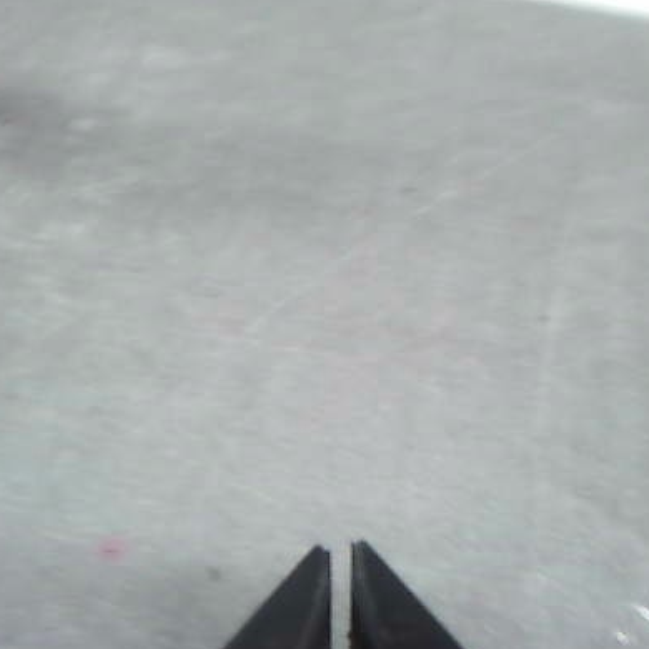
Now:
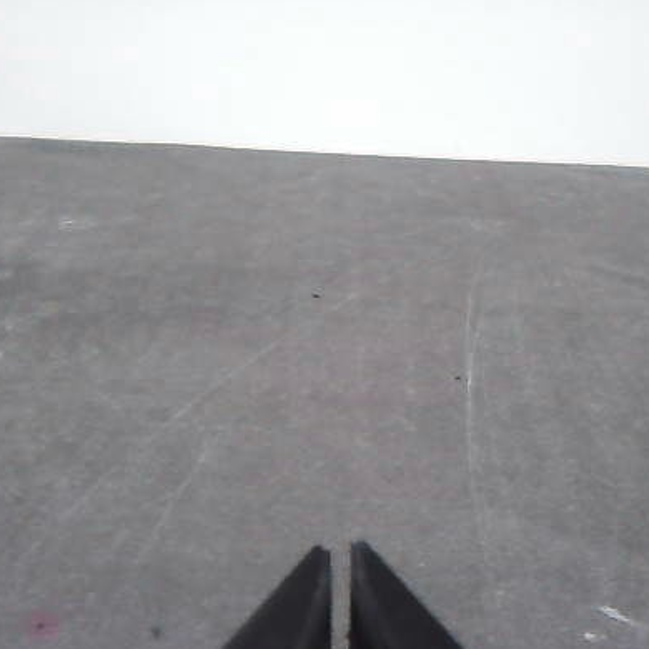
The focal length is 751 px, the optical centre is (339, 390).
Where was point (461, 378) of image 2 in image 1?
[546, 318]
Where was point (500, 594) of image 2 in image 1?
[541, 580]
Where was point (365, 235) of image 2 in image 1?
[470, 110]
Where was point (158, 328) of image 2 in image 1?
[239, 215]
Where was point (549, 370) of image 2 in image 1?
[641, 319]
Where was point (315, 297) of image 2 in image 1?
[407, 191]
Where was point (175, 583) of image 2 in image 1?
[236, 522]
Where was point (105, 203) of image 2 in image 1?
[193, 34]
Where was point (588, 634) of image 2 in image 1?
[620, 634]
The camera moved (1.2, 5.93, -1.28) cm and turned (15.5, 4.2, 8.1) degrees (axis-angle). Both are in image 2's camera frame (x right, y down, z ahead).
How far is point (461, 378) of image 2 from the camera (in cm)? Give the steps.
In image 1: (546, 318)
Lens distortion: small
Corrected for the turn = (546, 318) rotated by (-15.5, -4.2, -8.1) degrees = (491, 497)
Parallax in y = 497 - 378 = 119 px
Pixels from centre = 497 - 390 = 107 px
Depth = (focal length · move down - pixels from centre · move ahead) / parallax = (751 · 5.93 - 107 · (-1.28)) / 119 = (4453.43 - (-136.96)) / 119 = 4590.39 / 119 = 38.6 cm
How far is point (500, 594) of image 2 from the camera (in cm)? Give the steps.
In image 1: (541, 580)
Lens distortion: small
Corrected for the turn = (541, 580) rotated by (-15.5, -4.2, -8.1) degrees = (543, 780)
Parallax in y = 780 - 594 = 186 px
Pixels from centre = 780 - 390 = 390 px
Depth = (focal length · move down - pixels from centre · move ahead) / parallax = (751 · 5.93 - 390 · (-1.28)) / 186 = (4453.43 - (-499.2)) / 186 = 4952.63 / 186 = 26.6 cm
